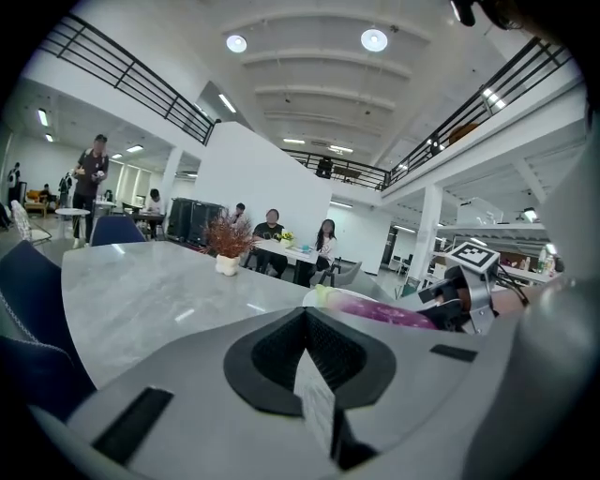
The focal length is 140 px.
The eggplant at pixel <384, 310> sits 0.13 m from the camera.
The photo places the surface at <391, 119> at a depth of 3.96 m.
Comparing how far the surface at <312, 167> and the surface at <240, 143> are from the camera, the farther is the surface at <312, 167>.
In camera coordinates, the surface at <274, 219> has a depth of 2.22 m.
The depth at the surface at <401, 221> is 5.56 m.
